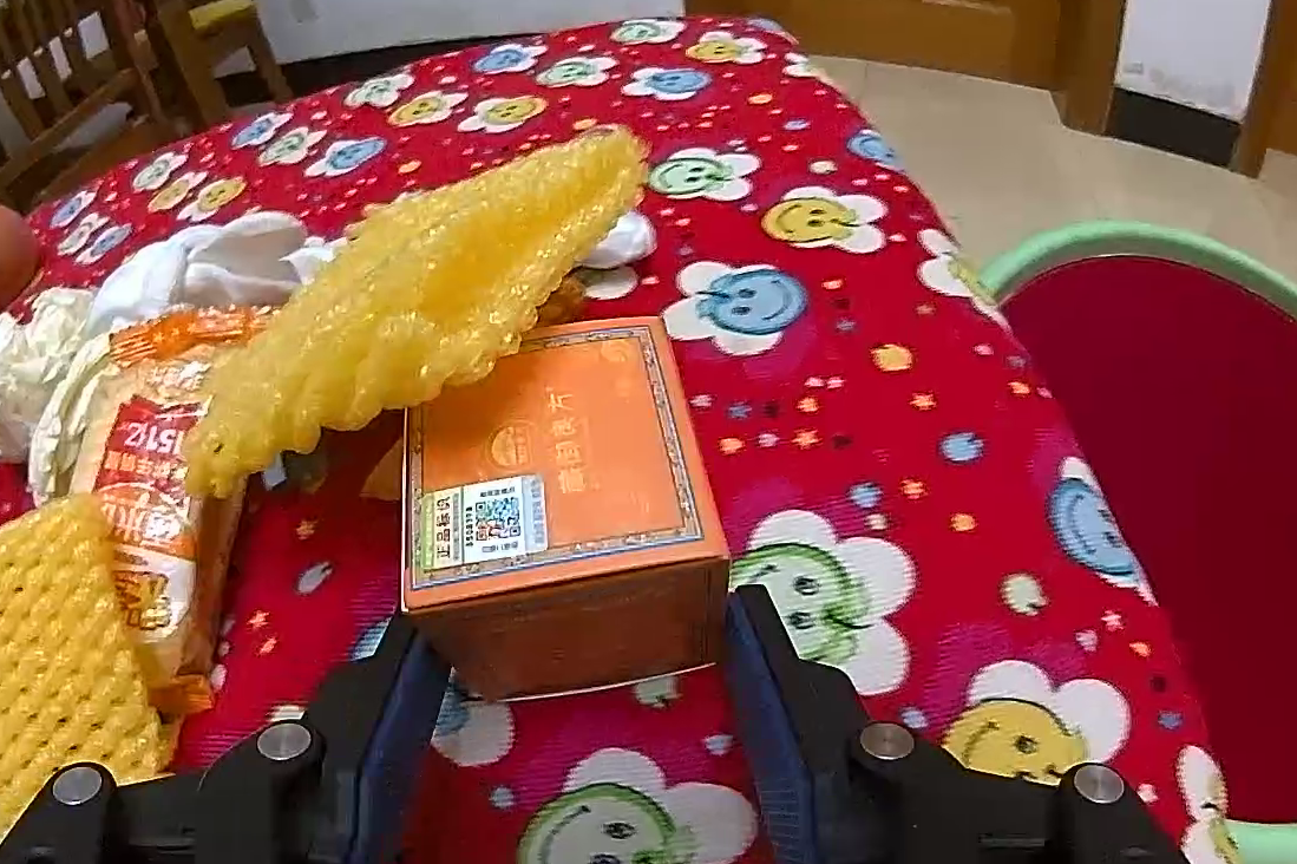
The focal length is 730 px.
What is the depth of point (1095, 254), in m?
0.229
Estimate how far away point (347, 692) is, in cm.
8.6
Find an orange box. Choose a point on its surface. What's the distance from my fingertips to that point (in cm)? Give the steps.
Where the fingertips would meet: pixel (600, 614), depth ~ 12.9 cm
Orange box: pixel (567, 551), depth ~ 9.3 cm
Ahead = object depth - fingertip depth = 9.3 - 12.9 = -3.6 cm
Right of the fingertips ~ -0.5 cm
Down from the fingertips ~ -1.9 cm
Straight-line distance = sqrt(ahead**2 + right**2 + down**2) = sqrt((-3.6)**2 + (-0.5)**2 + (-1.9)**2) = 4.1 cm
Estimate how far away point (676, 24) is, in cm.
34.9
